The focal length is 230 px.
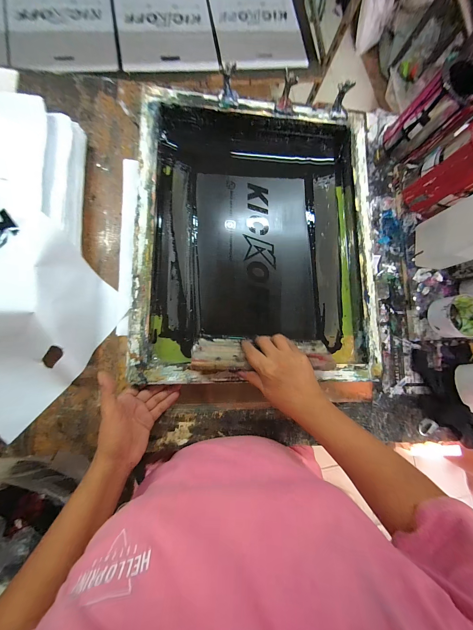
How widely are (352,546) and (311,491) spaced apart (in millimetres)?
59

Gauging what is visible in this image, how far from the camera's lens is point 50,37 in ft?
2.799

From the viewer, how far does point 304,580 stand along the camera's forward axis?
0.578 ft

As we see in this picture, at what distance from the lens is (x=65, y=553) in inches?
11.06

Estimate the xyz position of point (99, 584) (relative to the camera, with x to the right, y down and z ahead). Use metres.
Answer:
(-0.109, 0.216, 0.186)

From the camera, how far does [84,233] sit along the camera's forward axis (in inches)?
16.97

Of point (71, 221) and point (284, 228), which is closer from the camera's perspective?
point (71, 221)

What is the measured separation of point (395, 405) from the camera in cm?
47.2

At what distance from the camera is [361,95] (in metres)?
1.681

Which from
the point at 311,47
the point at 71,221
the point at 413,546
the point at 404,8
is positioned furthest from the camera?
the point at 404,8

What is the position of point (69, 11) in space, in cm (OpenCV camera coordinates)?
(-63.6, -115.6, 88.6)

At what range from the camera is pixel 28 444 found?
0.394m

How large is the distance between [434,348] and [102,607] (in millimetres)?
617

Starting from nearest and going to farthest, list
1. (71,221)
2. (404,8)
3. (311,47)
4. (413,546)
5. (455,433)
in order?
1. (413,546)
2. (71,221)
3. (455,433)
4. (311,47)
5. (404,8)

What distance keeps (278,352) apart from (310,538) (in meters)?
0.212

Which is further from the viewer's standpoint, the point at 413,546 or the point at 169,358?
the point at 169,358

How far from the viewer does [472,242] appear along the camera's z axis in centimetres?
38.8

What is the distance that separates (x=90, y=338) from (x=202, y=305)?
0.657ft

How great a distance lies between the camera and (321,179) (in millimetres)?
517

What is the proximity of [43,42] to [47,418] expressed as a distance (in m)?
1.309

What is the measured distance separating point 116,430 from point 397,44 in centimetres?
258.9

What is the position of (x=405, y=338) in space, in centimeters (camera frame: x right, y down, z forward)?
(35.3, 5.0, 48.5)

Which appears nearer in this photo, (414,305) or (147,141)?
(147,141)
